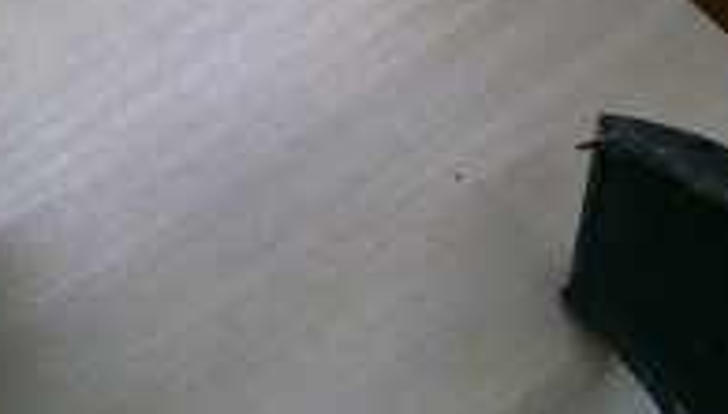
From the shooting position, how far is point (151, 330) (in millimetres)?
98

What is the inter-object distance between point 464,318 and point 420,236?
0.038 ft

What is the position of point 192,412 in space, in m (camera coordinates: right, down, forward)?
(-0.020, 0.024, 0.096)

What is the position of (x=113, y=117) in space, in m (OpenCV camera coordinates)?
(-0.035, -0.012, 0.108)

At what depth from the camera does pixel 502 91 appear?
12.0 cm

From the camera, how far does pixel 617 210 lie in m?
0.09

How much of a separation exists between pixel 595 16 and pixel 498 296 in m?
0.05

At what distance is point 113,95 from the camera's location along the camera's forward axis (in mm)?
109

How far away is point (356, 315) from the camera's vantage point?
10.4 centimetres

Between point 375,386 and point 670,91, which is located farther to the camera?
point 670,91

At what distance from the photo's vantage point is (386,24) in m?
0.12

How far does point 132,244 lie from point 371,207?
0.104 ft

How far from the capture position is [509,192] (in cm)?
11.4

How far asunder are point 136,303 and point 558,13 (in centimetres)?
7.6

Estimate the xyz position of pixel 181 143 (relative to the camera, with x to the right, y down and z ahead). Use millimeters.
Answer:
(-25, -9, 108)

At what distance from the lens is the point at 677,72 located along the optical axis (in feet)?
0.41

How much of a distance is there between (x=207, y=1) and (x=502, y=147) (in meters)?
0.05

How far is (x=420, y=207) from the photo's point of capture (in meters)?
0.11

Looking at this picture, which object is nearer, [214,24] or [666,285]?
[666,285]

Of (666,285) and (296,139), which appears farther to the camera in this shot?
(296,139)
